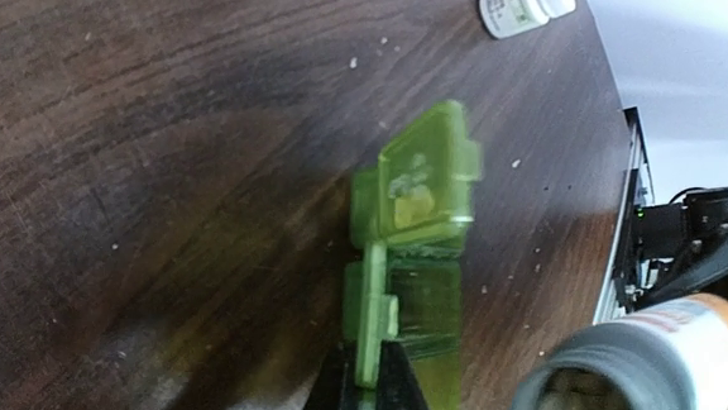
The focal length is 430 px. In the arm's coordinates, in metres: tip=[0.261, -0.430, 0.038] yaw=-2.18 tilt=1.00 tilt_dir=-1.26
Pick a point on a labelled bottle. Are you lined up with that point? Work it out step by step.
Labelled bottle: pixel (522, 5)
Going straight down, the gripper lands at: (296, 346)
Offset right in the image ≈ 0.113 m
Offset up in the image ≈ 0.158 m
Image right, in the arm's axes = (cos(yaw), sin(yaw)) = (cos(-2.18), sin(-2.18)) = (-0.572, -0.820)
Image up, in the arm's axes = (-sin(yaw), cos(yaw)) = (0.820, -0.572)
Move = offset right * image right + offset up * image up = 0.113 * (-0.572, -0.820) + 0.158 * (0.820, -0.572) = (0.065, -0.183) m
Target = tip + move = (0.261, -0.430) + (0.065, -0.183) = (0.326, -0.613) m
Length of the move = sqrt(0.065^2 + (-0.183)^2) = 0.194 m
Lined up (within 0.02 m)? 0.194 >= 0.02, so no
